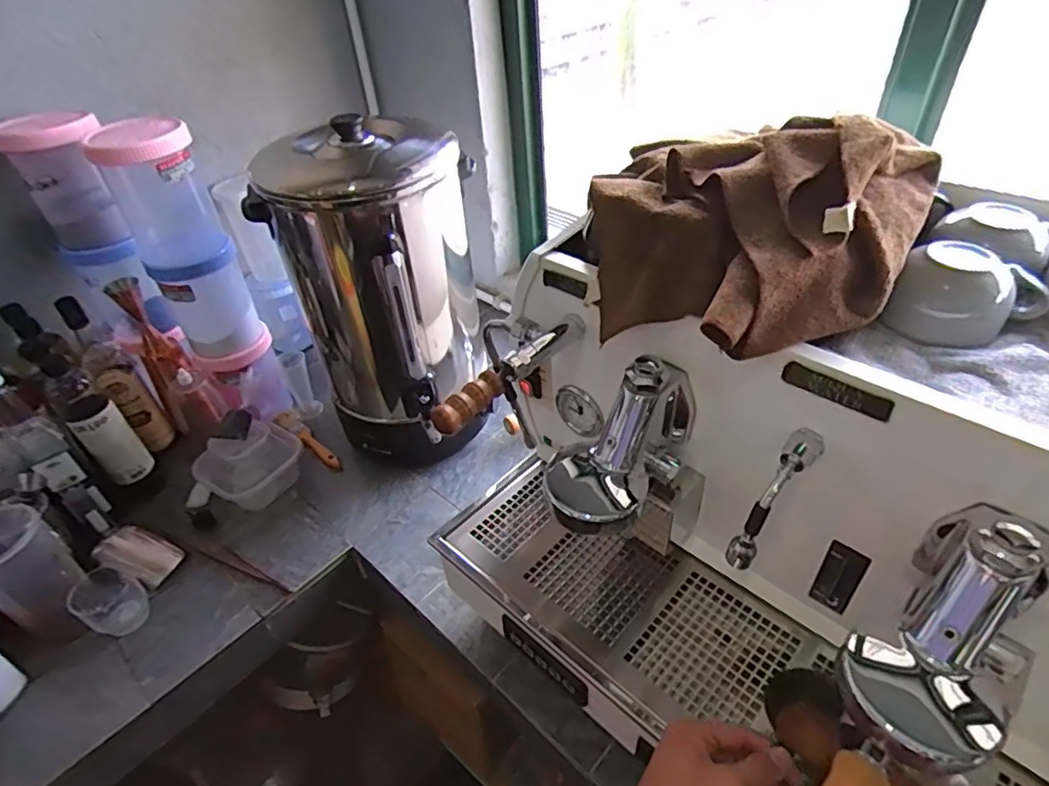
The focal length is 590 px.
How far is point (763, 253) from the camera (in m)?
0.45
